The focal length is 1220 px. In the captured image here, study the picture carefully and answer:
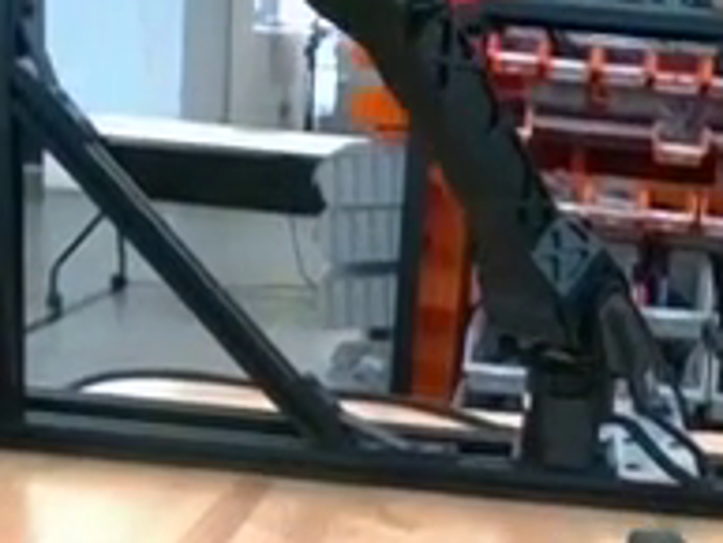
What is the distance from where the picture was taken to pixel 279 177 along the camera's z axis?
3.694 m

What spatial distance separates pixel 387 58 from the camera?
0.606 m

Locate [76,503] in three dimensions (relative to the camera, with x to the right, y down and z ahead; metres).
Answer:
(-0.156, 0.131, 0.689)

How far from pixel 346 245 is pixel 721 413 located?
1.031 meters

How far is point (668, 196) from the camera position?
2251 millimetres

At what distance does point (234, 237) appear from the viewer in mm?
3902

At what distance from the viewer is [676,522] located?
696 millimetres

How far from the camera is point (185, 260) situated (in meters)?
0.738

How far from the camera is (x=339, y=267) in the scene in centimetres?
292.5

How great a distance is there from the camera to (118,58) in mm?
5079

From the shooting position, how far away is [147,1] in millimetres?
5033

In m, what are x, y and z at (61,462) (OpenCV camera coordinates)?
(-0.180, 0.118, 0.758)

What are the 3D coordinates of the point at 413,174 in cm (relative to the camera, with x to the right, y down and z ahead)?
(12.6, -21.1, 271.1)

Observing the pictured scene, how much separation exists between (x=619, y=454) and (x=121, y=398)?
0.332m

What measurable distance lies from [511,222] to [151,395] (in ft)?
1.068

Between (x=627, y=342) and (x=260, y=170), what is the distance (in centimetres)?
303.3
